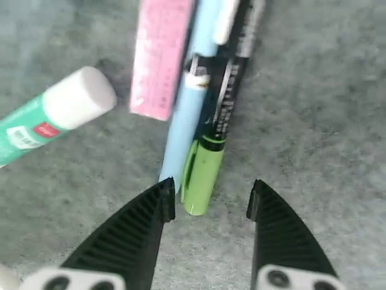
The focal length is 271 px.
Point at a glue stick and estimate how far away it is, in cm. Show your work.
Position in the image: (55, 115)
Edge pixels: (39, 95), (60, 135)
Size in the image = sqrt((60 - 39)**2 + (135 - 95)**2) = 45 px
Real size ~ 1.9 cm
Distance = focal length * real size / size in the image = 271 * 1.9 / 45 = 11.4 cm
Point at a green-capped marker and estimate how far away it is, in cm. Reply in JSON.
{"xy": [208, 152], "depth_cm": 12.1}
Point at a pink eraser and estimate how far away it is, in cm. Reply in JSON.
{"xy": [158, 57], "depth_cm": 10.1}
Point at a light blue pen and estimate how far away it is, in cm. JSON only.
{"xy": [187, 115], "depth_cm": 11.4}
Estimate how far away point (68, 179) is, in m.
0.15
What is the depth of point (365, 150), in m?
0.12
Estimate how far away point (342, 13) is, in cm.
10.0
